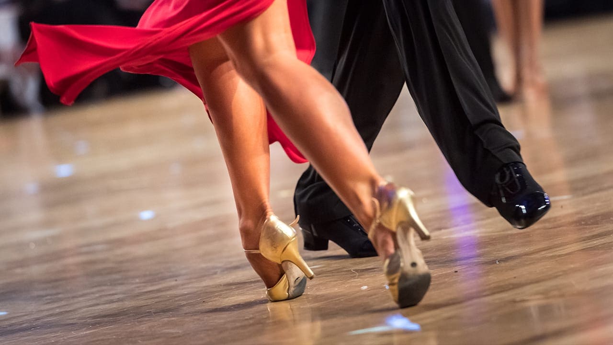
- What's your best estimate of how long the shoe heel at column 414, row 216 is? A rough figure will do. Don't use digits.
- Eight centimetres
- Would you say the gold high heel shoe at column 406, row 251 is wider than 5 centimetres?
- Yes
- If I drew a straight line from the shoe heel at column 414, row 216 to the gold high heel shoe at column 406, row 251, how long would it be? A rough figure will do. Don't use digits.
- Six centimetres
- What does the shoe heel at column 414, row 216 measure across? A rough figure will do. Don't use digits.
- Two centimetres
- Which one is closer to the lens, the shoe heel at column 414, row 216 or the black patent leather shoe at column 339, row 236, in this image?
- The shoe heel
